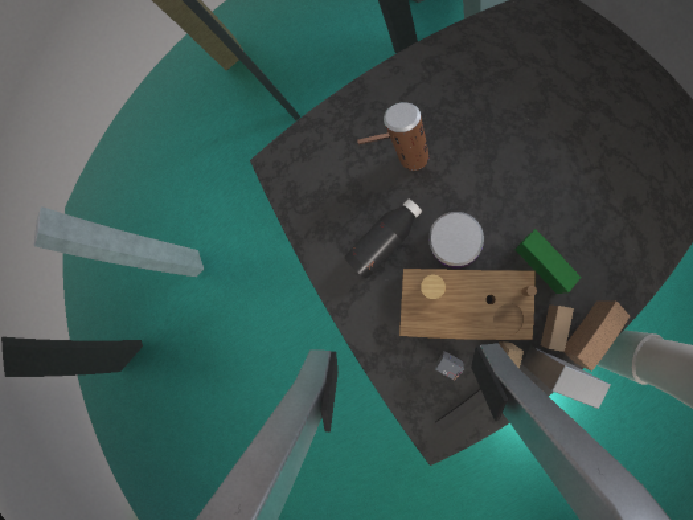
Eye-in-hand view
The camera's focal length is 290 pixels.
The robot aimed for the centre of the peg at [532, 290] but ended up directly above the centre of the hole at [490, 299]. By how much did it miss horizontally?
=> 2.2 inches
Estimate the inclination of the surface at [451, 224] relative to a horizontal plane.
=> 0°
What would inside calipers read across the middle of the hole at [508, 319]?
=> 1.9 inches
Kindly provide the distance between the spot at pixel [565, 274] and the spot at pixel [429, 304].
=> 8.2 inches
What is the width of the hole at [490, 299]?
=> 0.6 inches
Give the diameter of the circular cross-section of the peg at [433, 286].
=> 1.4 inches
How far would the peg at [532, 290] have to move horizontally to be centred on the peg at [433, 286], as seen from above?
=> 5.5 inches
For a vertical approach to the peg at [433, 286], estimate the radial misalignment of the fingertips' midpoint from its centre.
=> 1.7 inches
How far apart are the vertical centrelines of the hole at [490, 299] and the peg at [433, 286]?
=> 3.4 inches
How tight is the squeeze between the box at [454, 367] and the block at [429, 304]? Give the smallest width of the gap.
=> 0.9 inches
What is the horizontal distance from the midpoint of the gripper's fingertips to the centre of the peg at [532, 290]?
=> 5.3 inches
